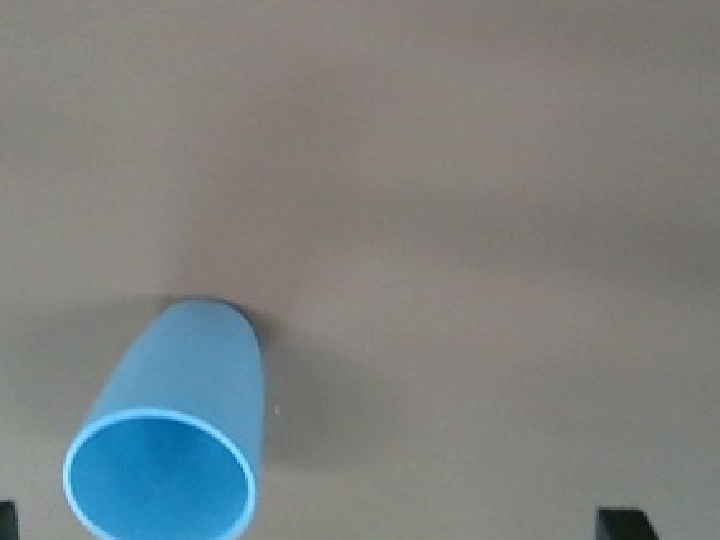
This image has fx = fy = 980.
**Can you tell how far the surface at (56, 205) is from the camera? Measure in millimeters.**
About 462 millimeters.

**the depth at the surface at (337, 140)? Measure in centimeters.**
Depth: 44 centimeters.

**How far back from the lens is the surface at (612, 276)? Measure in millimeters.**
469 millimeters or so.

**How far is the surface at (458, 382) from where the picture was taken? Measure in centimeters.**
Maybe 50 centimeters.

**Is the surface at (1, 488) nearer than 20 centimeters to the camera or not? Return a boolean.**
false

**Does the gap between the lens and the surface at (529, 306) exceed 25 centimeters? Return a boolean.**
true

